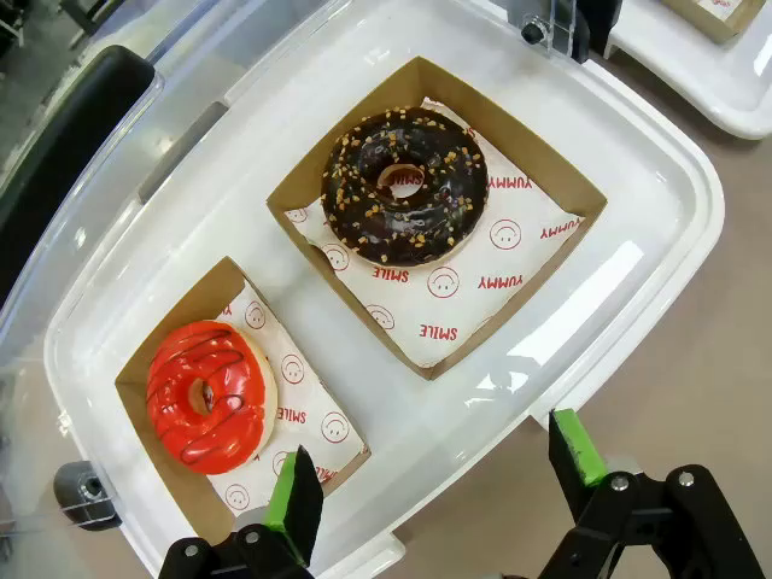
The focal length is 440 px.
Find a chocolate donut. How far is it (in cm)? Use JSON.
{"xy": [411, 229], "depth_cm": 22.3}
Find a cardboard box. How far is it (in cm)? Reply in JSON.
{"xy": [419, 79], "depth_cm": 24.1}
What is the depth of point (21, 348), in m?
0.333
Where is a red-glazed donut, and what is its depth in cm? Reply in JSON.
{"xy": [202, 355], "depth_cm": 24.4}
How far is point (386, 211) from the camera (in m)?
0.223
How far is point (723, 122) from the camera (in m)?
0.200
